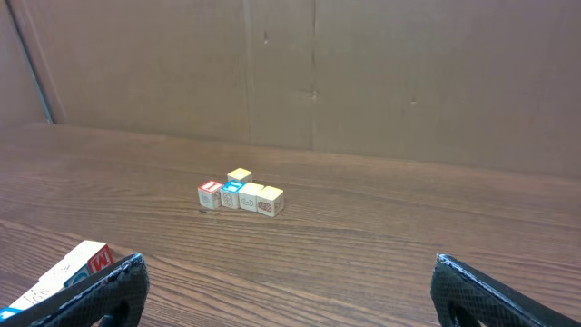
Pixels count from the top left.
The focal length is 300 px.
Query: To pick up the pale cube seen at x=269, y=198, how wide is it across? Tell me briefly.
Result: About 3.7cm across.
